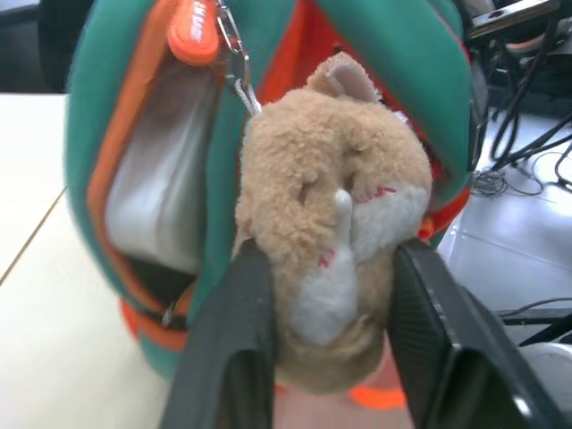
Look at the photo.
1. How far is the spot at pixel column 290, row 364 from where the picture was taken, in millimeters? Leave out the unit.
77
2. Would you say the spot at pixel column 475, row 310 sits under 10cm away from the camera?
yes
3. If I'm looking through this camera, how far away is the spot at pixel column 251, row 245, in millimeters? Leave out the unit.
79
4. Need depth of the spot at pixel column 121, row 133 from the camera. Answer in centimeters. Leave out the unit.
11.4
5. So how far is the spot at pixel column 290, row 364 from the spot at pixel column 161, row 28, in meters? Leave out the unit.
0.099
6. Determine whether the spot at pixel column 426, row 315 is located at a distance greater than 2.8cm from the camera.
yes
